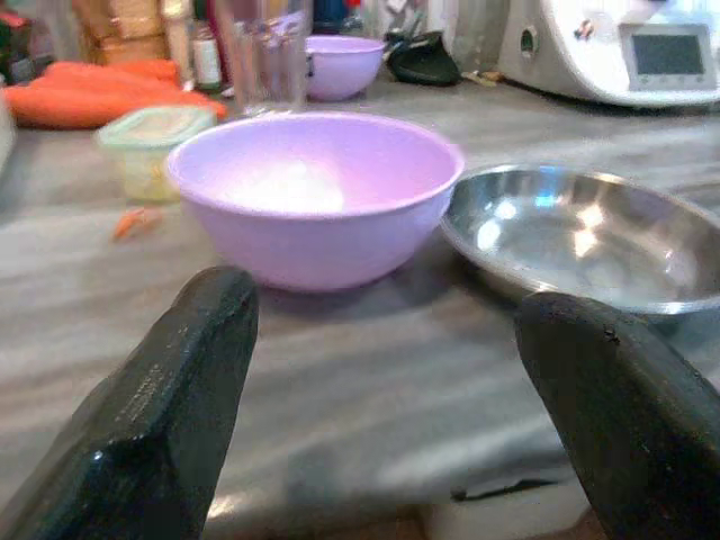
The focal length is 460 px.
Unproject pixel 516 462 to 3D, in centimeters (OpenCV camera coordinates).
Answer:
(5.6, 7.0, 16.5)

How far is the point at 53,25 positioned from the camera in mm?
548

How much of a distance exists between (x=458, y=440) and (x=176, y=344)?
12.7 centimetres

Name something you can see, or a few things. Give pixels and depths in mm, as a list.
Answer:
- lilac bowl (314, 191): 278 mm

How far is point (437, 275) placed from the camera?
0.249 metres

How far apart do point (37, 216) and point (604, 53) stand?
59.2 centimetres

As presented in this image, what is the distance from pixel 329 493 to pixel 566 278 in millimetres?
172

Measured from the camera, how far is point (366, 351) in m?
0.202

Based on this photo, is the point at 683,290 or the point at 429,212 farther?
the point at 683,290

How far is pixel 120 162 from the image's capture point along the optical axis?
0.978 feet

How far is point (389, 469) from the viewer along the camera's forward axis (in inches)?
6.14

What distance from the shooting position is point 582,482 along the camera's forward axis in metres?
0.081

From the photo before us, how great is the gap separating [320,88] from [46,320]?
1.401ft

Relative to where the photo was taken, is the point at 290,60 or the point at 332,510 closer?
the point at 332,510

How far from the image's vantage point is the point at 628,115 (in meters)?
0.551

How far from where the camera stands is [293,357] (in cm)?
19.8

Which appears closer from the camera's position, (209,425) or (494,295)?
(209,425)

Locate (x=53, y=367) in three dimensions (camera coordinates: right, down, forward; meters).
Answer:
(-0.130, 0.041, 0.189)
